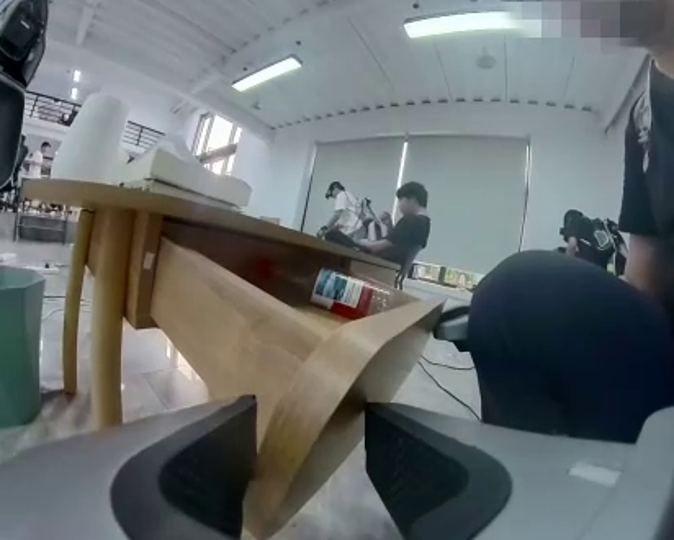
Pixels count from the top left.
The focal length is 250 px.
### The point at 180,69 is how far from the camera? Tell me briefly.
The z-distance from the camera to the point at 180,69 is 280 cm.

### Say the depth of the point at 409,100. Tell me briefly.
The distance from the camera to the point at 409,100 is 327 cm.

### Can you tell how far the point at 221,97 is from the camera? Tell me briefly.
The point at 221,97 appears at a camera distance of 363 cm.

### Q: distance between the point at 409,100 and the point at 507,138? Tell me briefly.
The distance from the point at 409,100 to the point at 507,138 is 150 cm.

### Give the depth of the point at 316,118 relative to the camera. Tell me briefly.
The point at 316,118 has a depth from the camera of 430 cm.

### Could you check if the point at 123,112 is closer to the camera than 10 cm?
No

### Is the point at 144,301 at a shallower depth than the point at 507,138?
Yes

